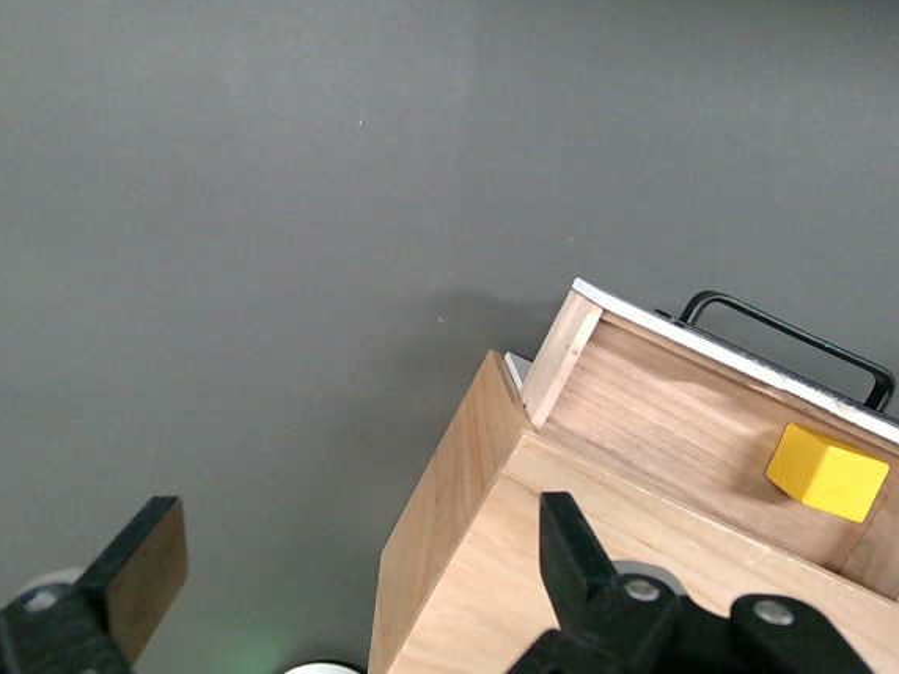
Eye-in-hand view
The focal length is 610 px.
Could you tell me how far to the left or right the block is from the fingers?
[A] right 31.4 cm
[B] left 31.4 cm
[A] right 31.4 cm
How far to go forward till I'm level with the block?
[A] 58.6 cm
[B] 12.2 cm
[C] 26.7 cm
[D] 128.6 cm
[C] 26.7 cm
